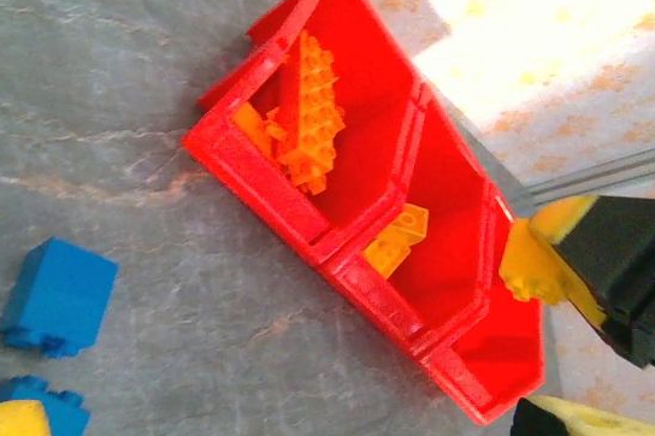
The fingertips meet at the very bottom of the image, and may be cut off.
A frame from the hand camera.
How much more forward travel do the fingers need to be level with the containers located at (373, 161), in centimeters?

25.8 cm

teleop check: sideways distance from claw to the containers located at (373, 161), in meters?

right by 0.067 m

